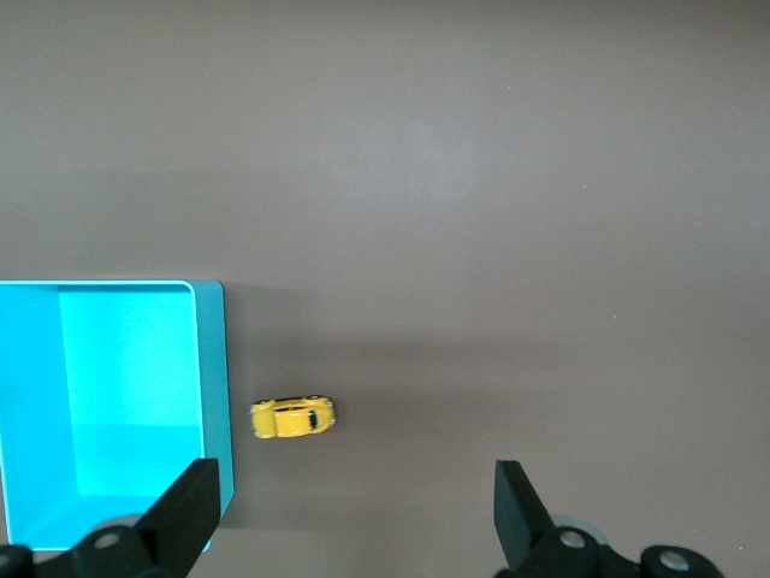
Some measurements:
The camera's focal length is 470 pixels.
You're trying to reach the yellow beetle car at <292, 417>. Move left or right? Looks like left.
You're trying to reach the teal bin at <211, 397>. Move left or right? Looks like left.
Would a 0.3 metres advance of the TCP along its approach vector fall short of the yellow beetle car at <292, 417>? yes
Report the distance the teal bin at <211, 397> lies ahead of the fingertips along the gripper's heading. Around 384 millimetres to go.
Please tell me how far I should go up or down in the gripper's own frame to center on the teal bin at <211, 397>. The gripper should go 96 millimetres down.
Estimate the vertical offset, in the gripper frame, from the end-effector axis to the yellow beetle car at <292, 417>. Move the gripper 120 millimetres down.
